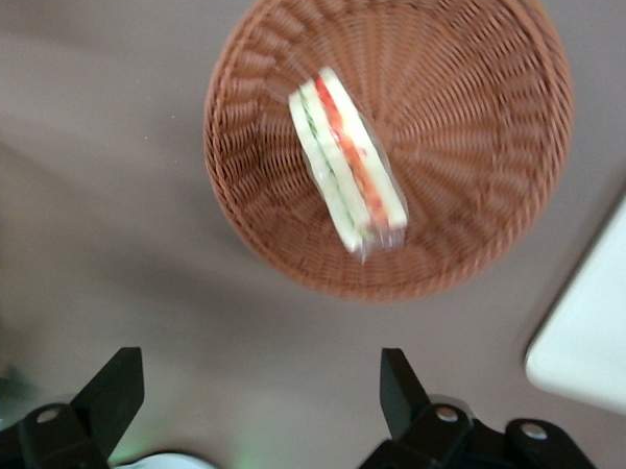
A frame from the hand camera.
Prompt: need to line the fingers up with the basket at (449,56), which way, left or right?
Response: right

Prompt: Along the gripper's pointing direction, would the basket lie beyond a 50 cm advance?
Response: no

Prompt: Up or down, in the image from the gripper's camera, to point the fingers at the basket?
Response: up

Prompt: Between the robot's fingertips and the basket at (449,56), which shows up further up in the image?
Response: the basket at (449,56)

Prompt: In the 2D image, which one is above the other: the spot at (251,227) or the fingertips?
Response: the spot at (251,227)

